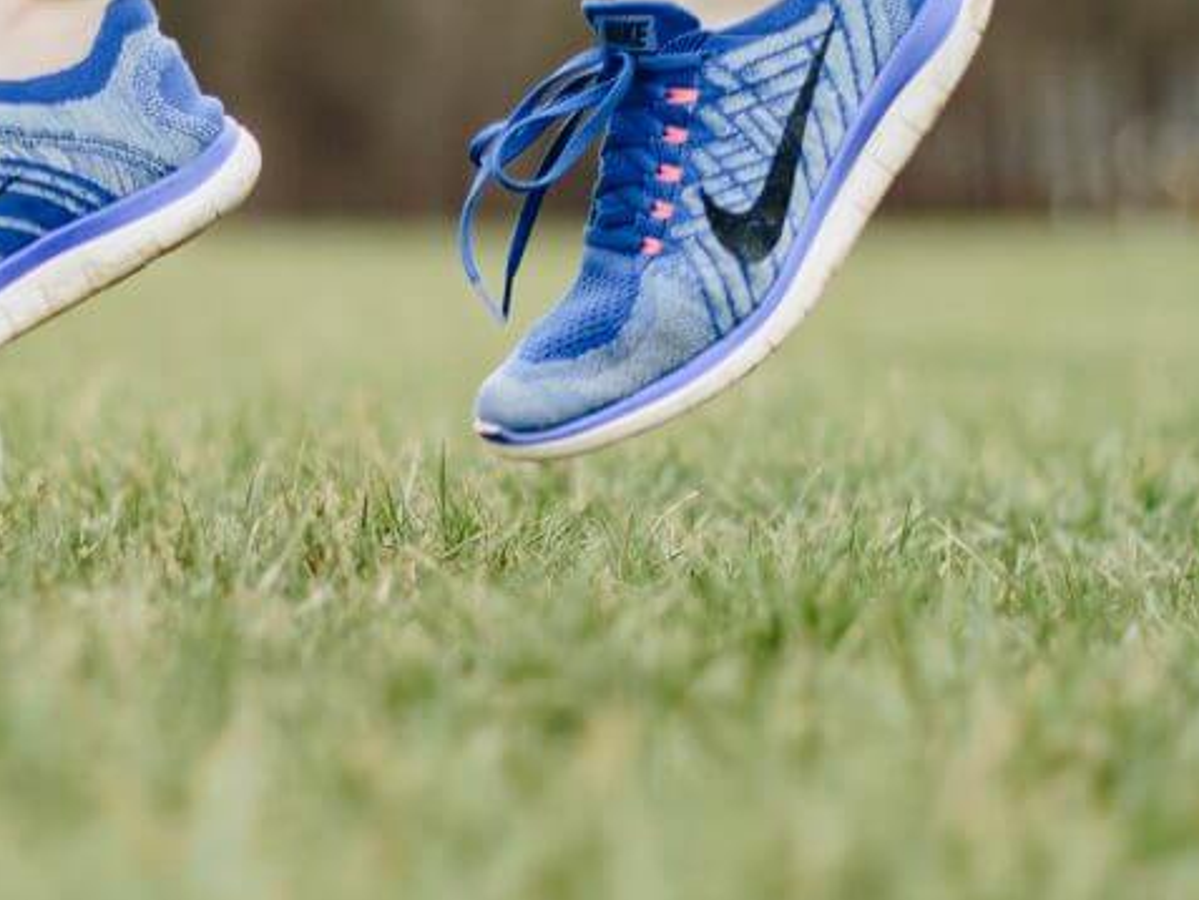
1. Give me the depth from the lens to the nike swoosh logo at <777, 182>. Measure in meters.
About 1.21 m.
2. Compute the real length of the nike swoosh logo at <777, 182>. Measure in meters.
About 0.10 m.
